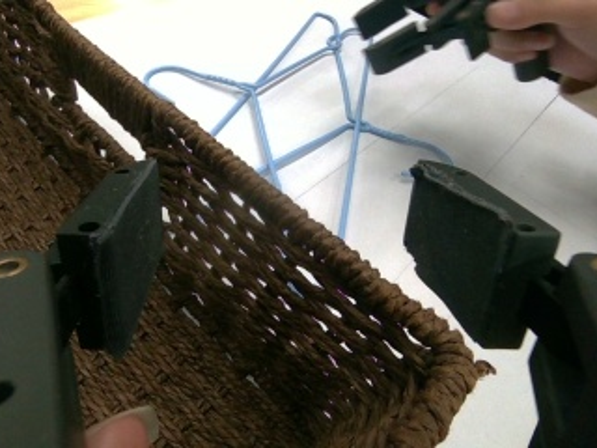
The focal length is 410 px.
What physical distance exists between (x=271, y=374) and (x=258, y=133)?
0.209m

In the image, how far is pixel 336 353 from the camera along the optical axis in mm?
153

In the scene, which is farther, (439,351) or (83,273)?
(439,351)

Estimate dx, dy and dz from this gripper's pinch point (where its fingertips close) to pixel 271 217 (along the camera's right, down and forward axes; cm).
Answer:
(-0.4, 0.2, 3.8)

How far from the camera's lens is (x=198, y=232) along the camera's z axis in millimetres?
183

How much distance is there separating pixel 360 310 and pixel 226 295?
2.87 inches

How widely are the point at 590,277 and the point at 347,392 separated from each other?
0.105 meters

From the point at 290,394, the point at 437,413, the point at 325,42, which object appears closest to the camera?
the point at 437,413

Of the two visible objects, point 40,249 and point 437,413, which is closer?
point 437,413

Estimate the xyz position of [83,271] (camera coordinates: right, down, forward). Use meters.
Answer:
(-0.041, 0.009, 0.074)

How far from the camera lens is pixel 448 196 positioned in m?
0.099

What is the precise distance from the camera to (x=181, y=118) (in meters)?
0.161

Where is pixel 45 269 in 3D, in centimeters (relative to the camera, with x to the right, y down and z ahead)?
(-4.6, 0.8, 6.9)

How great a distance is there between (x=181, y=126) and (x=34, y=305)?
0.367 feet

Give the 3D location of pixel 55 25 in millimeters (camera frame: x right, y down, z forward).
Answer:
(-121, -99, 190)

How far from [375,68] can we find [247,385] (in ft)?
0.765

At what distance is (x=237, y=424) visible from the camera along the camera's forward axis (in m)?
0.196

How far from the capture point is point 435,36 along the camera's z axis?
28.4cm

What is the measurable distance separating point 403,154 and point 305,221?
263mm

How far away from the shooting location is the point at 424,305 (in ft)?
0.907

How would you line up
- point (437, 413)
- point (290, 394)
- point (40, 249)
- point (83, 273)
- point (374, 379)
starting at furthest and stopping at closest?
point (40, 249) > point (290, 394) > point (374, 379) > point (437, 413) > point (83, 273)

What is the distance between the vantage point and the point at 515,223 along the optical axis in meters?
0.083

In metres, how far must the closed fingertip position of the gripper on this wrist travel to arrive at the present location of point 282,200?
0.034

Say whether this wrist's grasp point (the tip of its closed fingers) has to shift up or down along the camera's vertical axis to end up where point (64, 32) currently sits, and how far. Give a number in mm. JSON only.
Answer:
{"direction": "up", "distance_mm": 89}

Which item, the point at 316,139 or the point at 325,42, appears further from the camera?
the point at 325,42

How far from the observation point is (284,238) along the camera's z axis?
0.478 feet

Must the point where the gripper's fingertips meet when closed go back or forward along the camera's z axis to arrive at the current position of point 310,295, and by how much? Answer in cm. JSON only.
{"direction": "forward", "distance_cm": 4.2}
